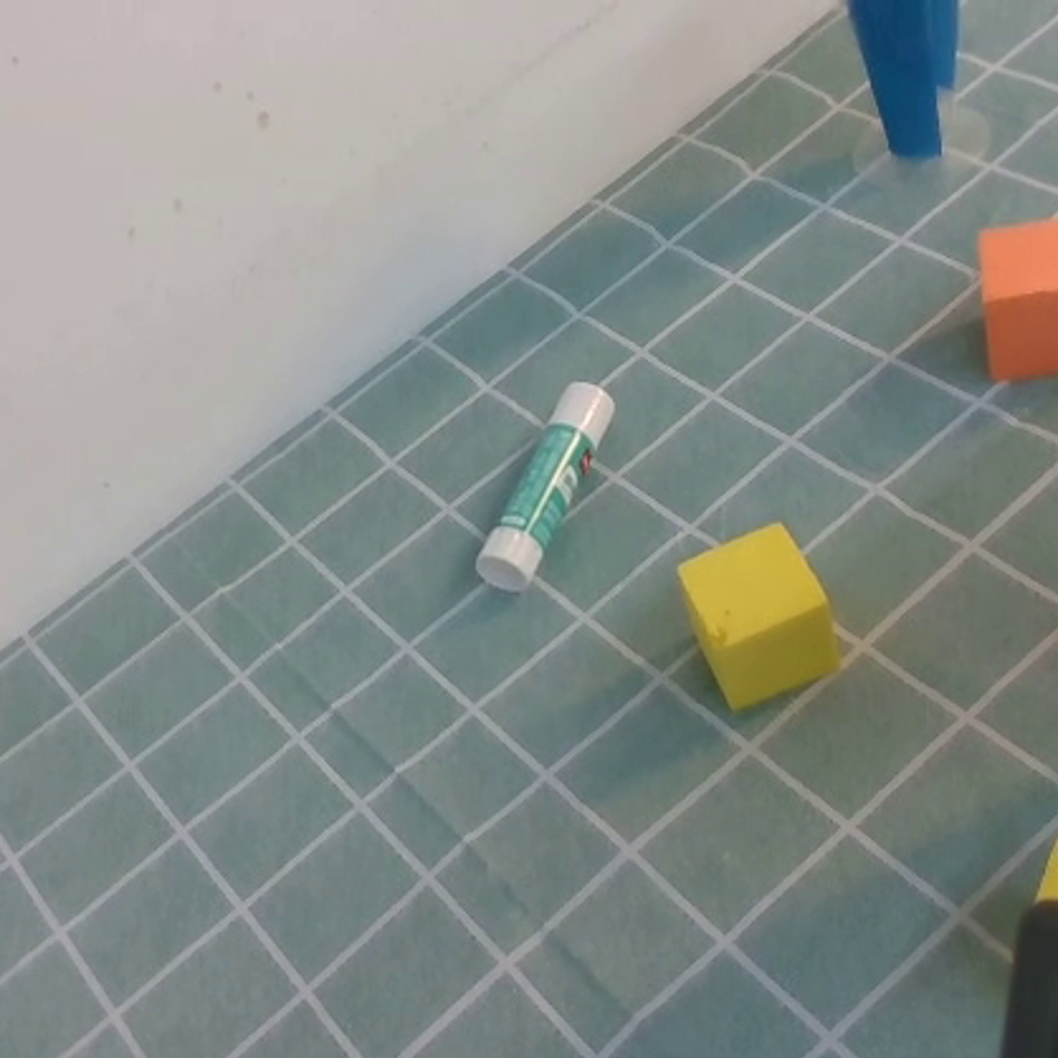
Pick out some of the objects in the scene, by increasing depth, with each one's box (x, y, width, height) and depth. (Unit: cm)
- yellow cube: [678, 524, 162, 187]; 43.8 cm
- glue stick: [476, 382, 139, 210]; 51.1 cm
- blue object: [848, 0, 94, 159]; 54.8 cm

